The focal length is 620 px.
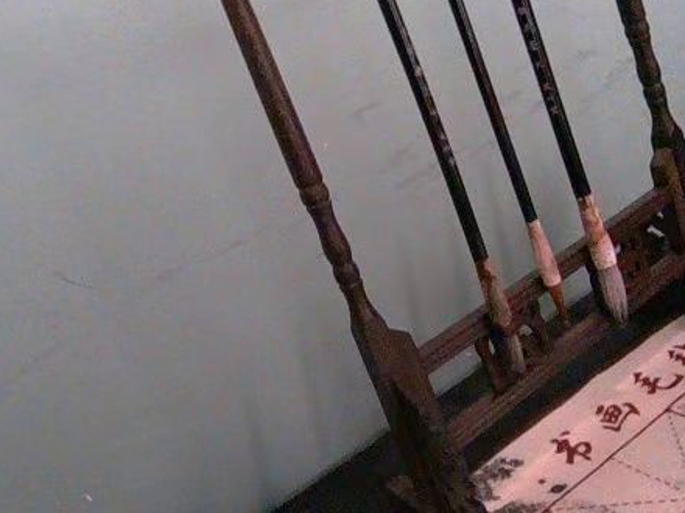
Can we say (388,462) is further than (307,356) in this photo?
No

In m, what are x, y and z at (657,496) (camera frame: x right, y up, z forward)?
(0.119, -0.091, 0.246)

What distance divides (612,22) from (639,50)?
7.16 inches

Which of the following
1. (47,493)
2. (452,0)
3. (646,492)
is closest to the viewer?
(646,492)

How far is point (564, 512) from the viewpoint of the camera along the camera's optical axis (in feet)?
0.84

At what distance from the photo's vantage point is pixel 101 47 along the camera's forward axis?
33.1cm

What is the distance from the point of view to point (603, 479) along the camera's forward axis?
26.2 centimetres

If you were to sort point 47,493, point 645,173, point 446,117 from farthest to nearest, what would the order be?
1. point 645,173
2. point 446,117
3. point 47,493

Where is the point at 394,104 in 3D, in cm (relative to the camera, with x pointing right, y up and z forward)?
(3.5, 10.3, 41.7)

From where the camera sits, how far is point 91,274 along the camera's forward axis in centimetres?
35.3

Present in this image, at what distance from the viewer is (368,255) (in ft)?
1.42

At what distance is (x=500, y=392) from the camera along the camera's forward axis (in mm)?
301

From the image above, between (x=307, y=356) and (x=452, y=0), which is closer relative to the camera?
(x=452, y=0)

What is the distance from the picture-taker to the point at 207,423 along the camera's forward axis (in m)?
0.41

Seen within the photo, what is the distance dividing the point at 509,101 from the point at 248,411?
0.29m

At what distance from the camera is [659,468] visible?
0.838 feet

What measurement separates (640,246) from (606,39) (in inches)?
8.36

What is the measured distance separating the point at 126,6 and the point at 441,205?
0.25 metres

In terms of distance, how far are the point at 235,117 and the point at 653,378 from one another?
26.3cm

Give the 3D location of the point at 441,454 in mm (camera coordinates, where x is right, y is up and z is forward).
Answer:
(39, -79, 252)

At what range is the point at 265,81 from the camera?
0.23 m

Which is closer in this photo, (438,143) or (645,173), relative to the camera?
(438,143)

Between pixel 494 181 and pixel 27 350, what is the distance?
338mm
